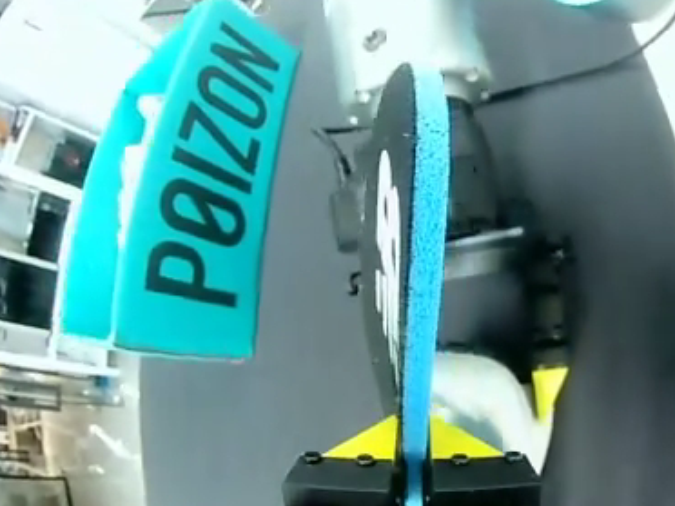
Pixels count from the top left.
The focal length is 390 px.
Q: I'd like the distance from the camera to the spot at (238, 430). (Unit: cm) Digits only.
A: 37.8
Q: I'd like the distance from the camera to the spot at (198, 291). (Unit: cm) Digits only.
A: 34.4
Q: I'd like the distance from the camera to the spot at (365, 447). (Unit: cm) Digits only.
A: 9.2
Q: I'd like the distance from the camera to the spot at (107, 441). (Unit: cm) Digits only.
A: 250.9
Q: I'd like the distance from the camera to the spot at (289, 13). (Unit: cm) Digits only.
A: 55.2
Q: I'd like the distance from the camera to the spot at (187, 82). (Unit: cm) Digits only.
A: 34.4
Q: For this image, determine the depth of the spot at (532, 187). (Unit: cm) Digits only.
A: 25.0
